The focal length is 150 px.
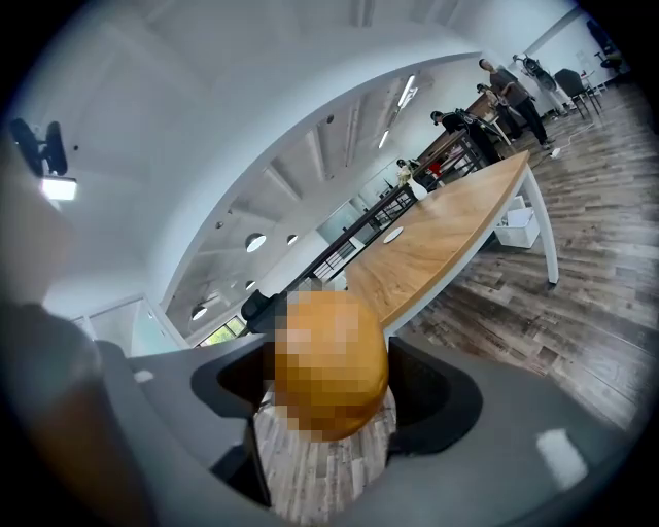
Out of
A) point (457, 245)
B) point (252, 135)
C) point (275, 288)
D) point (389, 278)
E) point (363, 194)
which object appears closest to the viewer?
point (457, 245)

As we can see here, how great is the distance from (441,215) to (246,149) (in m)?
1.827

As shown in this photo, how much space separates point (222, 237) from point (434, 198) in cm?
520.7

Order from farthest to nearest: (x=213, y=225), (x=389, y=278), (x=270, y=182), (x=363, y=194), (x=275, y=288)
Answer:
1. (x=275, y=288)
2. (x=363, y=194)
3. (x=270, y=182)
4. (x=213, y=225)
5. (x=389, y=278)

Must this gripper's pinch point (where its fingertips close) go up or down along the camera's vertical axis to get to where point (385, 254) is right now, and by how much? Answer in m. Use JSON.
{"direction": "up", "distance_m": 0.086}

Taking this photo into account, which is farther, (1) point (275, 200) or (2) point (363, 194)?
(2) point (363, 194)

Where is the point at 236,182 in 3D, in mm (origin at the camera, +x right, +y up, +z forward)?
(-992, 821, 1383)

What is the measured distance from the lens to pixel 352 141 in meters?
4.569

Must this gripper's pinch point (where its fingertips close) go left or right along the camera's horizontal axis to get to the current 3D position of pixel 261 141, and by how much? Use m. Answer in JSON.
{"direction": "left", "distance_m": 0.715}

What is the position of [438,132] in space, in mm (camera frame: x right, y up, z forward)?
(2982, 3590, 3062)

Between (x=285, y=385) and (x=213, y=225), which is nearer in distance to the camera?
(x=285, y=385)

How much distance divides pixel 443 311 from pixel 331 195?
19.692ft

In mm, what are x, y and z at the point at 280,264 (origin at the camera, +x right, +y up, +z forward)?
(-2367, -144, 7105)

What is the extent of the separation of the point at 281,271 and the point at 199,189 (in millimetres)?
5929

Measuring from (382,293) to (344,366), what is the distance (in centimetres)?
46.6

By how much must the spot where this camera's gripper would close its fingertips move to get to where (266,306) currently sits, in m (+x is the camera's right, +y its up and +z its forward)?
(-0.583, -0.360, 1.220)

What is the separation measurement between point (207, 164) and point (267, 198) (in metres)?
3.483

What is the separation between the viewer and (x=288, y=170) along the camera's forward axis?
430.1cm

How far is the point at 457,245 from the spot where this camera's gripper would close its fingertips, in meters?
0.456

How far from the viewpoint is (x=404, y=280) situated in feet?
1.497

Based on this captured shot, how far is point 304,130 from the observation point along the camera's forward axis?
55.18 inches

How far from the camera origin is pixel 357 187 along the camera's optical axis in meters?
5.915

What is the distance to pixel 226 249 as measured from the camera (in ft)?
15.583

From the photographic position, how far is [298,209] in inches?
245.26

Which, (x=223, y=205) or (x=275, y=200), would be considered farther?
(x=275, y=200)

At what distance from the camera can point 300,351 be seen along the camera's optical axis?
0.069 meters

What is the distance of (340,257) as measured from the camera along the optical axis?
7.000 meters
